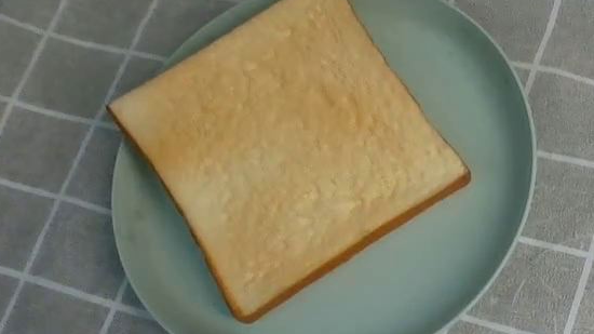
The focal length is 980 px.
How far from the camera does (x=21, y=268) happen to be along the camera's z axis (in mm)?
465

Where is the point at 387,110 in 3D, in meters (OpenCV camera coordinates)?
(0.038, -0.024, 0.412)

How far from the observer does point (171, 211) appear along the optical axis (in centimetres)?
44.3

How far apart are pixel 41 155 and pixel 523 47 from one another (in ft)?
0.765

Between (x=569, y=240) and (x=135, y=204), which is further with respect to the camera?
(x=135, y=204)

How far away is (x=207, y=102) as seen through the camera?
1.401ft

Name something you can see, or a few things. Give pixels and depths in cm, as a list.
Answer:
- plate (445, 255): 40.3 cm

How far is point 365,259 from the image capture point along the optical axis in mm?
412

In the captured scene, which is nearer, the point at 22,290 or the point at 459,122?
the point at 459,122

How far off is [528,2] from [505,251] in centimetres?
12.1

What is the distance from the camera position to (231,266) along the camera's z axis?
0.406 m

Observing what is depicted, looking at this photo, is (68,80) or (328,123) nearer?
(328,123)

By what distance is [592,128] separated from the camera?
40.7 centimetres

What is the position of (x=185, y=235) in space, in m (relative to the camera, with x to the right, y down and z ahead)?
(-0.049, 0.030, 0.438)

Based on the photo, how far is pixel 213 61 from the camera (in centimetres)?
43.3

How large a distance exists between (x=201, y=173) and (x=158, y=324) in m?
0.071

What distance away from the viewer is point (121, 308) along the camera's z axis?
1.448 ft

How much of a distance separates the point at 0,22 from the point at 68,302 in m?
0.156
